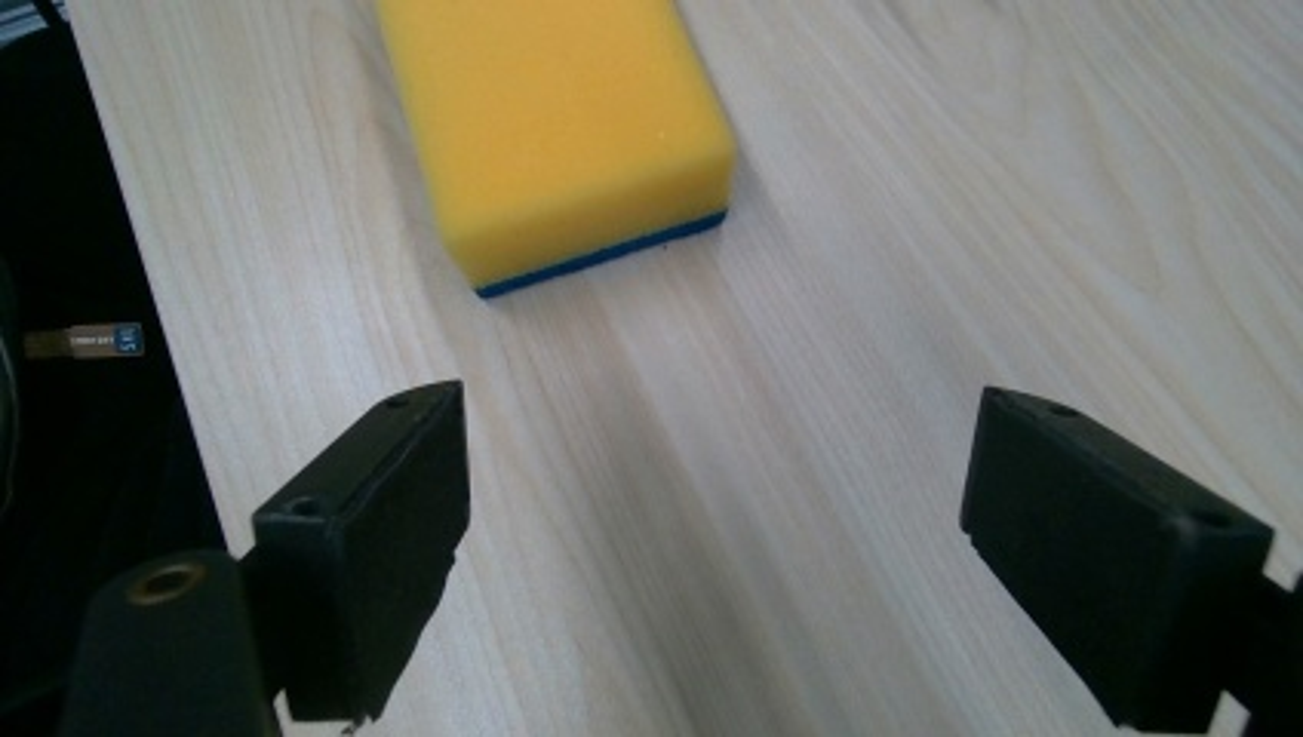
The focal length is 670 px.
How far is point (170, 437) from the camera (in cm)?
26.7
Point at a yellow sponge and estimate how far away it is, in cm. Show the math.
Location: (573, 133)
Endpoints: (420, 152), (701, 71)
Size in the image = √((701 − 420)² + (152 − 71)²) = 292 px
Physical size ≈ 6.7 cm
Distance = focal length × physical size ÷ size in the image = 670 × 6.7 ÷ 292 = 15.4 cm
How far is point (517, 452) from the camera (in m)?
0.166
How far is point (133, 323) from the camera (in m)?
0.280
